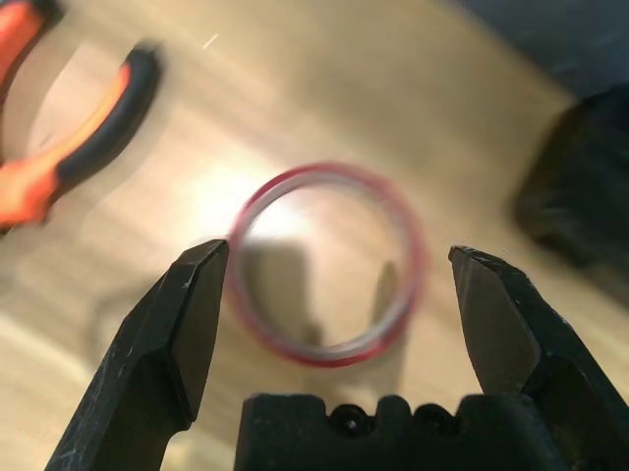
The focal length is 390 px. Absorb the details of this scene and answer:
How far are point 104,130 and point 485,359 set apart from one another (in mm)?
163

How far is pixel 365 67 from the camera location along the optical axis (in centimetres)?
18.5

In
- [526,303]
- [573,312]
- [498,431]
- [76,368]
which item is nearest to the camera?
[498,431]

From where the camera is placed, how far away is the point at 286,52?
7.11 inches

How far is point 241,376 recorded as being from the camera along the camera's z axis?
16.5cm

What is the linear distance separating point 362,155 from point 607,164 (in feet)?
0.34

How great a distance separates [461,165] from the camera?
0.618 feet

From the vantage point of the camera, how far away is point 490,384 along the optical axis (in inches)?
3.71

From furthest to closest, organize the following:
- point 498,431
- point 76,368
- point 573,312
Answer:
point 573,312, point 76,368, point 498,431

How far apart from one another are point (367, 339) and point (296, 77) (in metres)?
0.12

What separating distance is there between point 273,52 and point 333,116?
0.133ft

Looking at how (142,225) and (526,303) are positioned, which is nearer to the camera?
(526,303)

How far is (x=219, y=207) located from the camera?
17.1 cm

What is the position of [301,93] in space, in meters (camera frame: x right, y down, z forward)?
(-0.004, -0.065, 0.180)

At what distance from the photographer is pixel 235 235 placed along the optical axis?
17.1 centimetres

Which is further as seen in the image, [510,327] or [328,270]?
[328,270]

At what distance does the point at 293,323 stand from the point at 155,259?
0.213 ft

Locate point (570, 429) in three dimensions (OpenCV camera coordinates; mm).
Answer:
(48, 36, 71)

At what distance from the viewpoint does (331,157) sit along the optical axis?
0.18m

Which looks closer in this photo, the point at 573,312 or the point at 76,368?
the point at 76,368

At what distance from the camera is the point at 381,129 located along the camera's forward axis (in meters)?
0.18

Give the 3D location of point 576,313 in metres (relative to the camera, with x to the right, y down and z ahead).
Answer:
(0.133, 0.040, 0.192)

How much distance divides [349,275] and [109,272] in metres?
0.10
